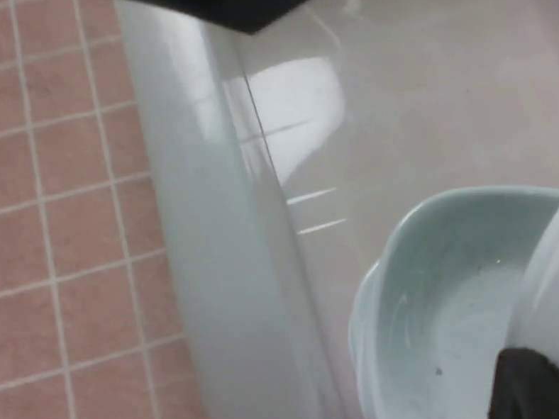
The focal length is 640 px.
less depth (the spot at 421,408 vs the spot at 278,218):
The spot at 421,408.
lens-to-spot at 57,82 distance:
37.7cm.
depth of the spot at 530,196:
24.2cm.
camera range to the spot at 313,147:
34.7cm.
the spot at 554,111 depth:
34.1cm.
